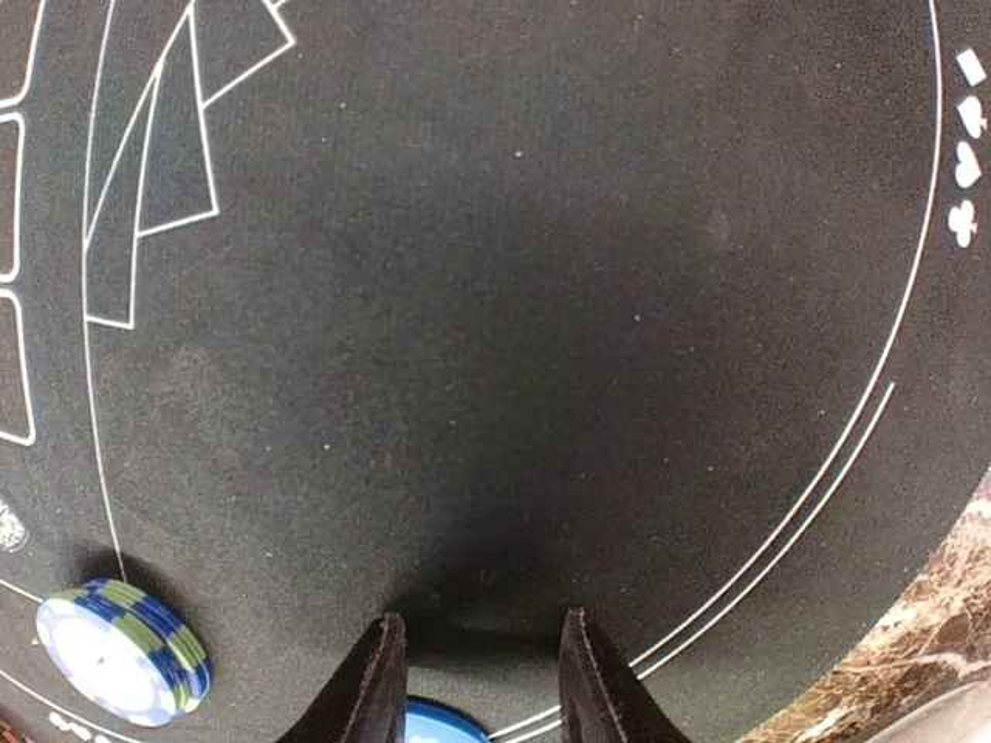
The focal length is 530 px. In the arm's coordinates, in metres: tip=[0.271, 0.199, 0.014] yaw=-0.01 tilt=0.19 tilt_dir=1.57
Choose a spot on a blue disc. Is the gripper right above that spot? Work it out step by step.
Blue disc: pixel (431, 723)
Where the gripper would land: (483, 640)
Offset right in the picture ≈ -0.011 m
Offset up in the picture ≈ -0.024 m
Picture right, in the arm's axes = (cos(yaw), sin(yaw)) = (cos(-0.01), sin(-0.01)) = (1.000, -0.010)
Picture up, in the arm's axes = (-sin(yaw), cos(yaw)) = (0.010, 1.000)
Move = offset right × picture right + offset up × picture up = -0.011 × (1.000, -0.010) + (-0.024) × (0.010, 1.000) = (-0.011, -0.024) m
Target = tip + move = (0.271, 0.199) + (-0.011, -0.024) = (0.260, 0.175) m
Length of the move = √((-0.011)² + (-0.024)²) = 0.026 m
Lined up (within 0.02 m)? 0.026 ≥ 0.02, so no
